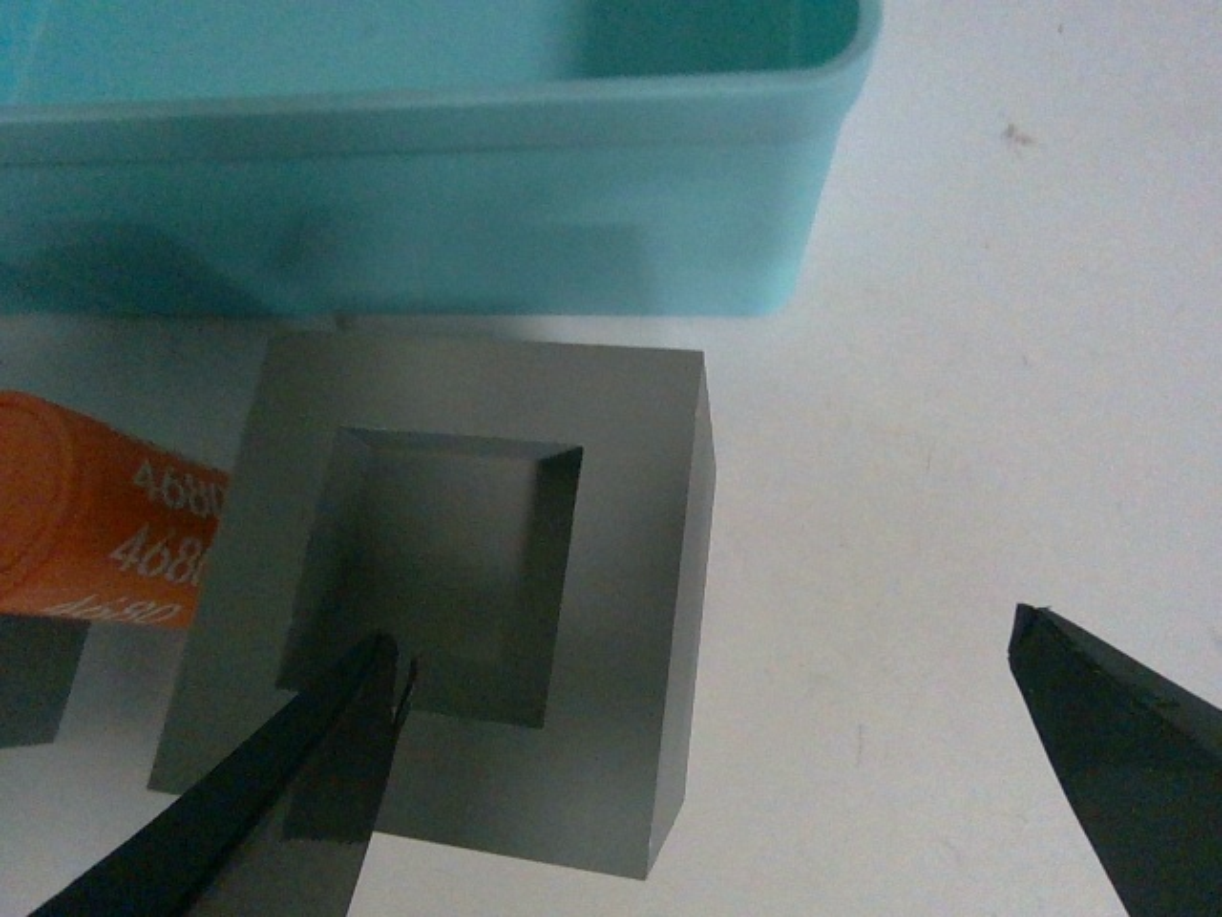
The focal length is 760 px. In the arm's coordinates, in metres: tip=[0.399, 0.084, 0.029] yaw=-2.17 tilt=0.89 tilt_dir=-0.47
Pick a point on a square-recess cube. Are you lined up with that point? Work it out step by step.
Square-recess cube: pixel (611, 575)
Going straight down, the gripper lands at: (683, 661)
Error right in the picture ≈ -0.012 m
Error up in the picture ≈ 0.015 m
Picture right, in the arm's axes = (cos(yaw), sin(yaw)) = (cos(-2.17), sin(-2.17)) = (-0.564, -0.826)
Picture up, in the arm's axes = (-sin(yaw), cos(yaw)) = (0.826, -0.564)
Move = error right × picture right + error up × picture up = -0.012 × (-0.564, -0.826) + 0.015 × (0.826, -0.564) = (0.019, 0.001) m
Goal = tip + move = (0.399, 0.084) + (0.019, 0.001) = (0.418, 0.085) m
Length of the move = √(0.019² + 0.001²) = 0.019 m
Lined up (within 0.02 m)? 0.019 < 0.02, so yes
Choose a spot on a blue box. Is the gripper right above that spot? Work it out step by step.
Blue box: pixel (422, 213)
Going straight down, the gripper lands at: (683, 661)
Error right in the picture ≈ -0.059 m
Error up in the picture ≈ 0.104 m
Picture right, in the arm's axes = (cos(yaw), sin(yaw)) = (cos(-2.17), sin(-2.17)) = (-0.564, -0.826)
Picture up, in the arm's axes = (-sin(yaw), cos(yaw)) = (0.826, -0.564)
Move = error right × picture right + error up × picture up = -0.059 × (-0.564, -0.826) + 0.104 × (0.826, -0.564) = (0.119, -0.010) m
Goal = tip + move = (0.399, 0.084) + (0.119, -0.010) = (0.518, 0.074) m
Length of the move = √(0.119² + (-0.010)²) = 0.119 m
Lined up (within 0.02 m)? 0.119 ≥ 0.02, so no
